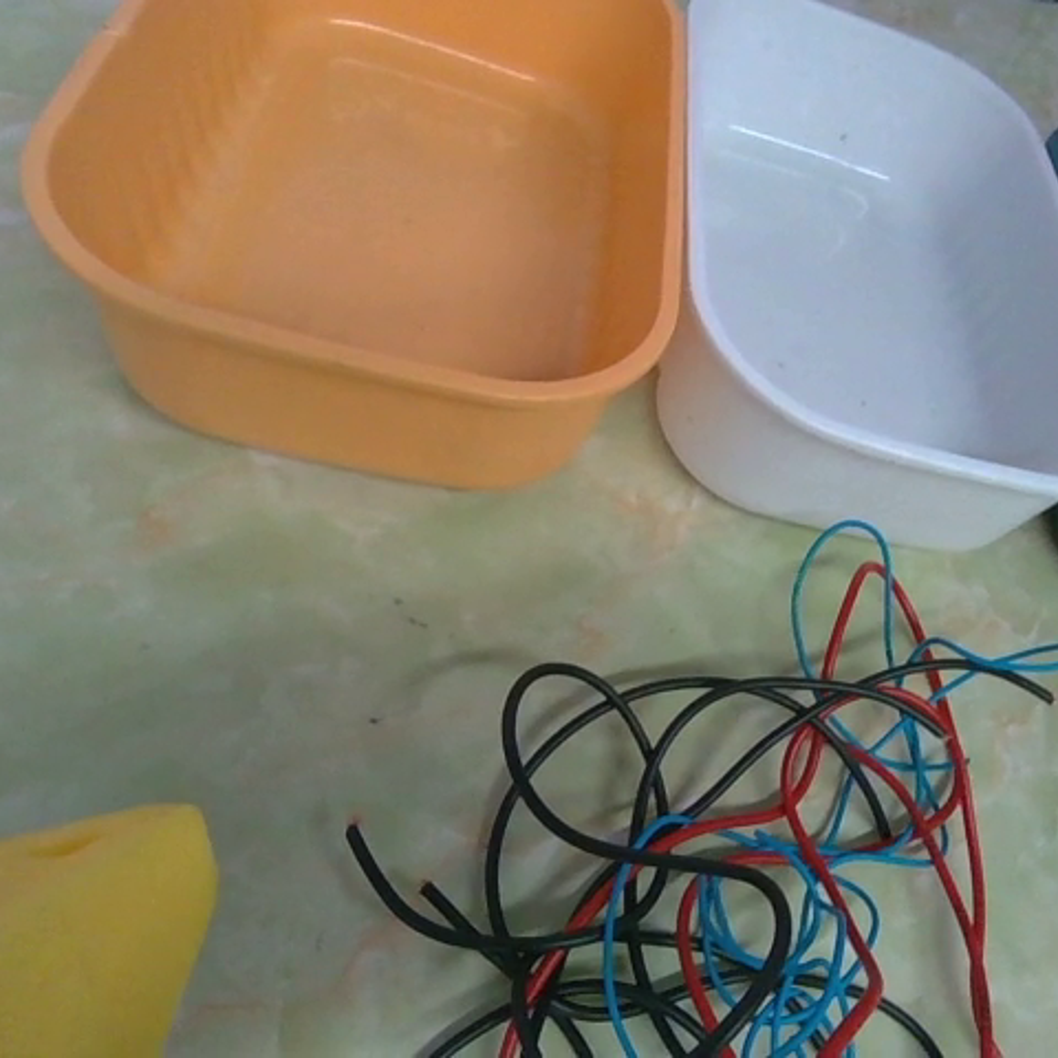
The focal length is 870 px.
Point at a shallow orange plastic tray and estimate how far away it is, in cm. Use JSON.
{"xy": [373, 236], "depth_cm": 30.5}
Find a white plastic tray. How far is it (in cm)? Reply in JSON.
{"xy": [898, 358], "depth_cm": 36.4}
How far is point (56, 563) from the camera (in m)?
0.218
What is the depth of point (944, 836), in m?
0.251
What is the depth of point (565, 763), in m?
0.234
